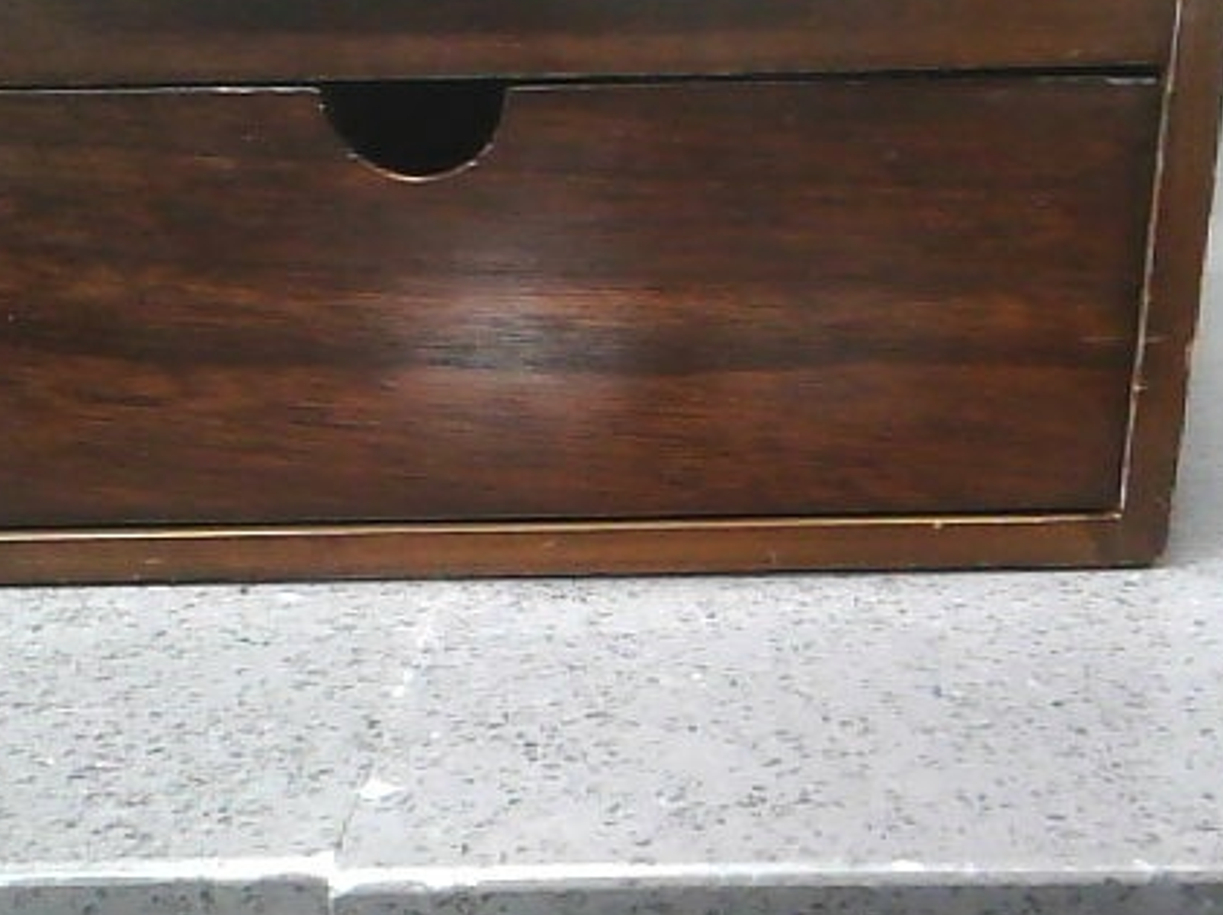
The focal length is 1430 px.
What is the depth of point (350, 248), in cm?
31.7
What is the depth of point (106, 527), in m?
0.342
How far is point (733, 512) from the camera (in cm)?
34.4
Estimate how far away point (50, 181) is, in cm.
31.2
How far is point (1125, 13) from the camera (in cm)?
30.2
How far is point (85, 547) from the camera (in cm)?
34.5
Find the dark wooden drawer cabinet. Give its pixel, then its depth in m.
(896, 242), 0.319 m
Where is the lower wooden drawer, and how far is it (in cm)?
(193, 306), 32.2 cm
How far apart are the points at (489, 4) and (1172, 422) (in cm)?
17.9
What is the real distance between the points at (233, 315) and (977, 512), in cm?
17.8
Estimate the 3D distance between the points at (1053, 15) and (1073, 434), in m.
0.091
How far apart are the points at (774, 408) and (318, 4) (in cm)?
13.0
